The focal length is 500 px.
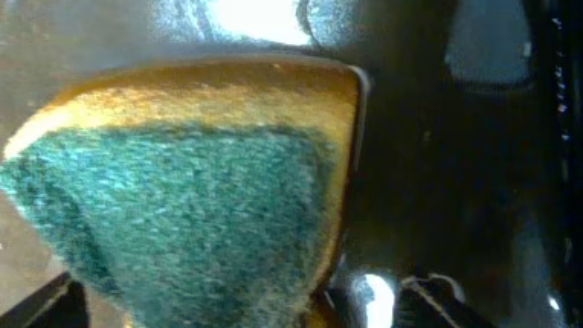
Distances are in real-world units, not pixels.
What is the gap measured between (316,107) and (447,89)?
24 mm

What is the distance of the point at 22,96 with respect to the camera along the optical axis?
0.093 m

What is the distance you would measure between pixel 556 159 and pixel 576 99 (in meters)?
0.010

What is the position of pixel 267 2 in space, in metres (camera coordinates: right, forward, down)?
(-0.004, 0.081, -0.027)

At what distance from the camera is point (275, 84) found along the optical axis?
7.5 cm

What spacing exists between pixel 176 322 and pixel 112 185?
0.029 m

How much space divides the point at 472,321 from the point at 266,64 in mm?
50

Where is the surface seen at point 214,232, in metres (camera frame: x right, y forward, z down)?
(-0.012, 0.078, 0.011)

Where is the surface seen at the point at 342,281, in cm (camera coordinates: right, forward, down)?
(1.0, 10.1, 2.3)

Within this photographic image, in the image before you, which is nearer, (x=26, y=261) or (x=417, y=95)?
(x=417, y=95)

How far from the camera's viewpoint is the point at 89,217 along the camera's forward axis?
77 mm

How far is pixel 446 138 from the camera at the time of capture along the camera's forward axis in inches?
3.44

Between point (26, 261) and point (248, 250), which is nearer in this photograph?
point (248, 250)

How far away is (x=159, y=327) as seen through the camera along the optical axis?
0.088m

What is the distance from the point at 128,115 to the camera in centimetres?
7.2

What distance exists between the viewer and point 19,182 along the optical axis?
7.5 centimetres

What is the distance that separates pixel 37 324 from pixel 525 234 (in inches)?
3.24

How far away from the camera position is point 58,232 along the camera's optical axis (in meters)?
0.078

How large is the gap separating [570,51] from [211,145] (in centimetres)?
5.7

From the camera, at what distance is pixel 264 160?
74 mm
